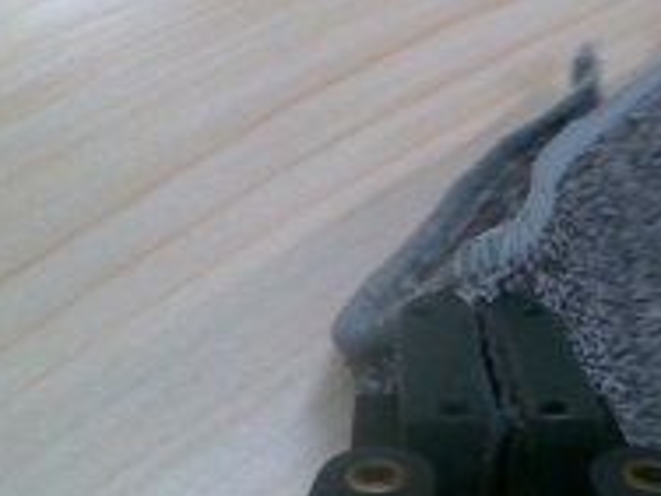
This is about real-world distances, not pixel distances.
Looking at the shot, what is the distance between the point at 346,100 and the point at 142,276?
6.2cm

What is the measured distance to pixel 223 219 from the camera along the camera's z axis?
159 mm

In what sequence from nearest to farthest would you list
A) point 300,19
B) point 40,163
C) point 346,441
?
point 346,441 < point 40,163 < point 300,19

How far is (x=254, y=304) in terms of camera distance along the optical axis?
0.493 feet

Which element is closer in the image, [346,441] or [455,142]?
[346,441]

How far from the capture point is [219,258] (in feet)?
0.507

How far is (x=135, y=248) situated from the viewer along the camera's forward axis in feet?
0.504

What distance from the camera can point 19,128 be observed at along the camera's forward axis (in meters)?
0.164

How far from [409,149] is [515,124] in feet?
0.091

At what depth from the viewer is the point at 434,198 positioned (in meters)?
0.168

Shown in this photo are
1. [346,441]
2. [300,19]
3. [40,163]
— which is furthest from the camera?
[300,19]

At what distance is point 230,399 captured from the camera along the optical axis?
0.461ft

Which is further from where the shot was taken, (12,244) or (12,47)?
(12,47)

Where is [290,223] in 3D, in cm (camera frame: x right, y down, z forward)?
(-0.8, -0.5, 16.0)

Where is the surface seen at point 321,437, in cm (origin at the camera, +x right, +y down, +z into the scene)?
(-0.1, 3.5, 13.8)

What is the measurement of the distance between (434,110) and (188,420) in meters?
0.091

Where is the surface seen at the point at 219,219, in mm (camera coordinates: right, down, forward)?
(-22, -5, 159)

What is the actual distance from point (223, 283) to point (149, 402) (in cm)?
2.7

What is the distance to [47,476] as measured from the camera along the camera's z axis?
130 mm

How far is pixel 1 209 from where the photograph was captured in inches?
6.08

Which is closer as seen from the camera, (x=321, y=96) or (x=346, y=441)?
(x=346, y=441)

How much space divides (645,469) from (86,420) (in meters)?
0.099
